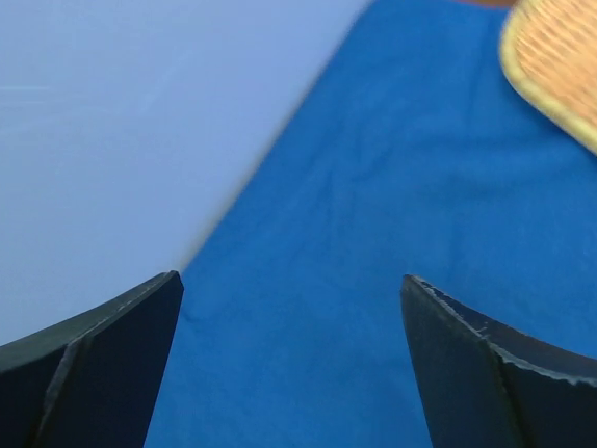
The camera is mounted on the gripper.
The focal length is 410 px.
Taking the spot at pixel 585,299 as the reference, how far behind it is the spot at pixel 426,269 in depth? 5.3 cm
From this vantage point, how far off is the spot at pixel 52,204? 30.4 cm
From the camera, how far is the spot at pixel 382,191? 31.4 cm
